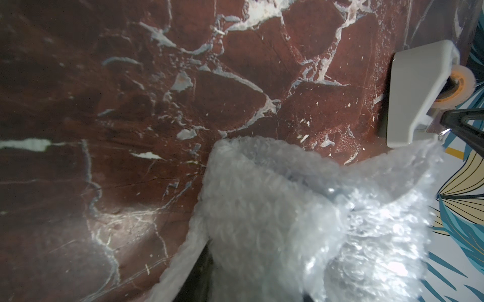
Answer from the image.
Say whether the bubble wrap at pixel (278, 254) is less than 20 mm from the pincer tips.
no
